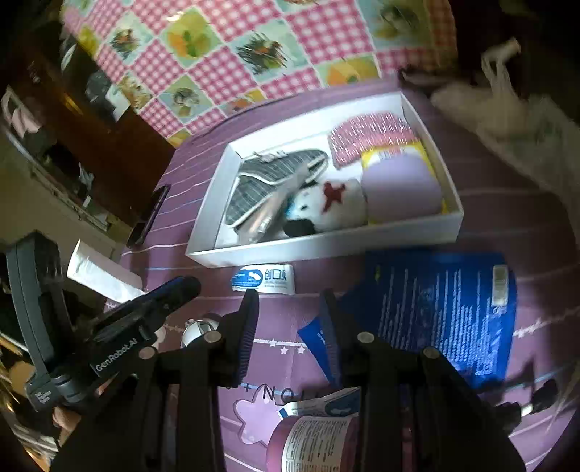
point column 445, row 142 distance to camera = 0.190 m.
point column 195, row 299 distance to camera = 0.249 m.
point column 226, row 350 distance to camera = 0.074 m.
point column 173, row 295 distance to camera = 0.154 m.
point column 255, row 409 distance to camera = 0.152 m.
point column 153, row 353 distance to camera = 0.065 m.
